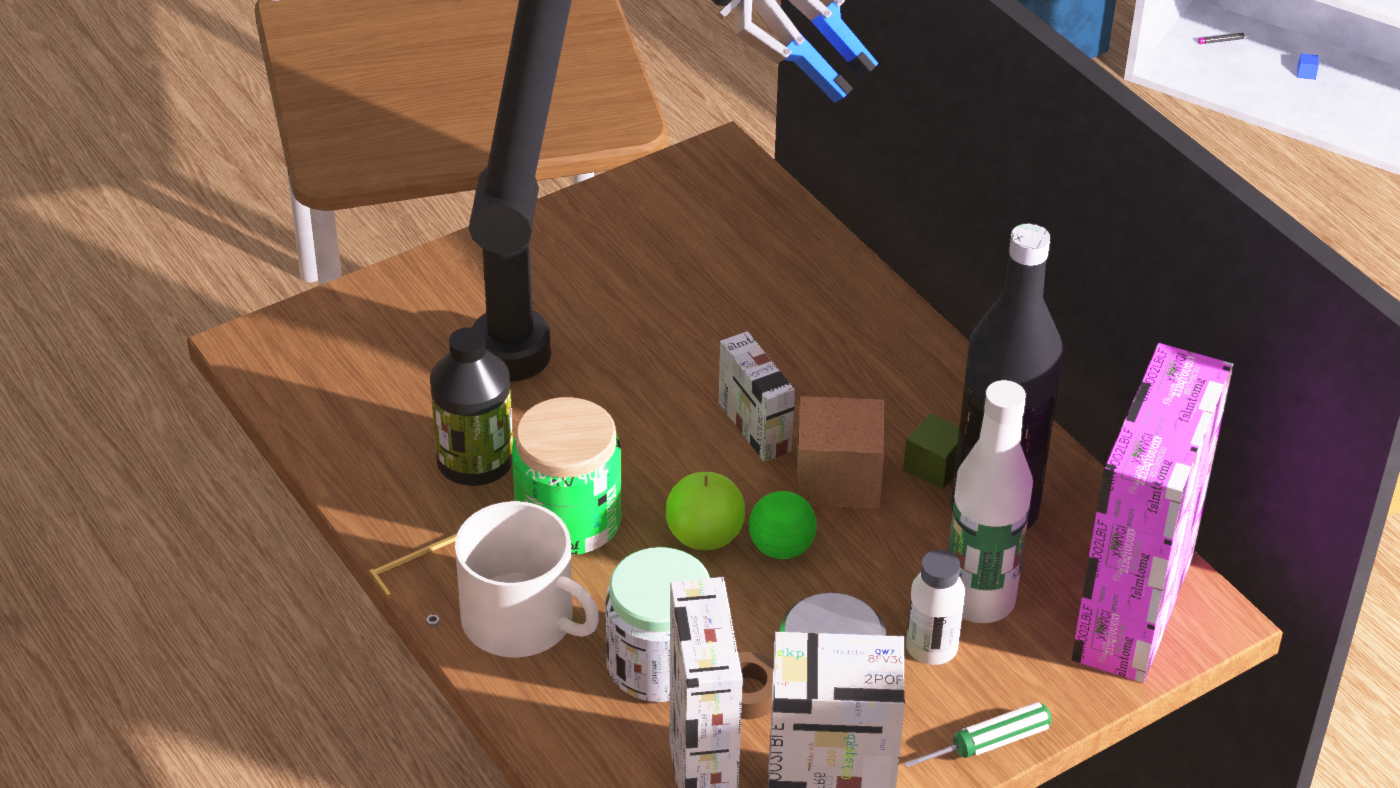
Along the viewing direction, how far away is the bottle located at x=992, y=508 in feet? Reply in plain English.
Somewhere near 6.6 ft.
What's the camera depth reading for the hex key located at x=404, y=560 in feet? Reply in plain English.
7.1 ft or so.
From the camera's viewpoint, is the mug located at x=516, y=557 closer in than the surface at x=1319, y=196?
Yes
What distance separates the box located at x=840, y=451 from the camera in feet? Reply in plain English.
Looks like 7.1 ft.
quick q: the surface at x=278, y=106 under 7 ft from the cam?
No
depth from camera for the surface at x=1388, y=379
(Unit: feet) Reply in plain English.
Depth: 6.5 ft.
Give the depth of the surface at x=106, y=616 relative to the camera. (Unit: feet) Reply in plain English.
Somewhere near 10.0 ft.
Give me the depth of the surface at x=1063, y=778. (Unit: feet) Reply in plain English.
The surface at x=1063, y=778 sits about 8.7 ft away.
